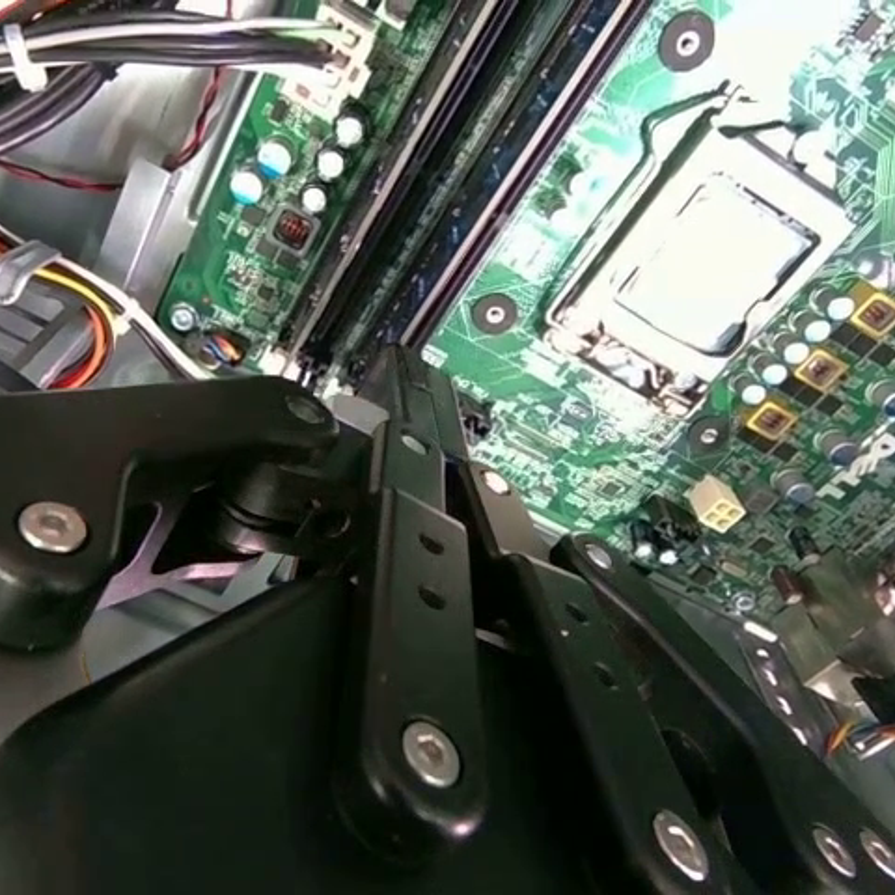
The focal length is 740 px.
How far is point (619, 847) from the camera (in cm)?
6.3
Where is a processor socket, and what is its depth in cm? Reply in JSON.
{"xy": [720, 224], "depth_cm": 17.9}
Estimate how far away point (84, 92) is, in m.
0.14
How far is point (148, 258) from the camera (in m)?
0.21
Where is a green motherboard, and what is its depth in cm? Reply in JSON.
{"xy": [774, 424], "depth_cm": 20.5}
